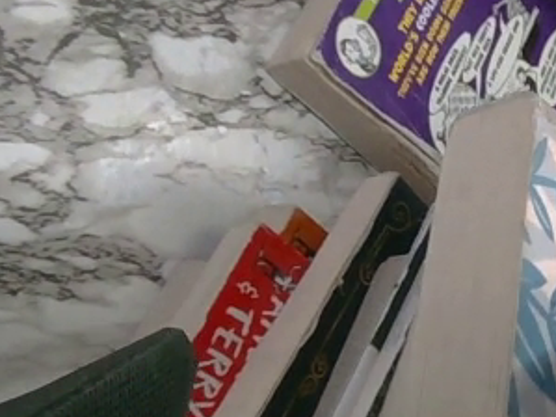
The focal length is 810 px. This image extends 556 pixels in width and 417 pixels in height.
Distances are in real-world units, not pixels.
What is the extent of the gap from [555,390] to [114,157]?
195 millimetres

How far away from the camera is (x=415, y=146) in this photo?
32.7 cm

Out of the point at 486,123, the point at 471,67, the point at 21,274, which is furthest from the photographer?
the point at 471,67

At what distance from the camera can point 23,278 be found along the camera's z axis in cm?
28.0

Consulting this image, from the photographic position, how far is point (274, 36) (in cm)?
32.8

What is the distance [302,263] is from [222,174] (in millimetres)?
70

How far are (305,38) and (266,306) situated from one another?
11.3 centimetres

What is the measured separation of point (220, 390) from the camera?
0.789 ft

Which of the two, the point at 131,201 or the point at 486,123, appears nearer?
the point at 486,123

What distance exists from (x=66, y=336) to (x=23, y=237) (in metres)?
0.04

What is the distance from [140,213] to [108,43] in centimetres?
5.8

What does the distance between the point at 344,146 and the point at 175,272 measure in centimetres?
9.1

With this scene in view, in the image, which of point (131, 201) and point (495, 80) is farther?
point (495, 80)

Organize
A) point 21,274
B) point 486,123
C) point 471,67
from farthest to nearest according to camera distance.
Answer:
point 471,67
point 21,274
point 486,123

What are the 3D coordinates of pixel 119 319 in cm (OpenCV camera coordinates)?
(-5.2, 3.8, 29.5)

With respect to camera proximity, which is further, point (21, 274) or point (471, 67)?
point (471, 67)

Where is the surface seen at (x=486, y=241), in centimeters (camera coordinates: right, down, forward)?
(3.9, 0.6, 14.8)

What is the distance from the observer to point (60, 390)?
0.12 meters

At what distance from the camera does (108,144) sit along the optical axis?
295 mm

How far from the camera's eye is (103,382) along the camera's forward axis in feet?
0.39

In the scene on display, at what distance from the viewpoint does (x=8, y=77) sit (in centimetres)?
28.0

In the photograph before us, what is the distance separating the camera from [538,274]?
142 mm

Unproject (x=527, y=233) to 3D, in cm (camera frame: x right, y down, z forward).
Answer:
(4.5, 0.5, 14.2)
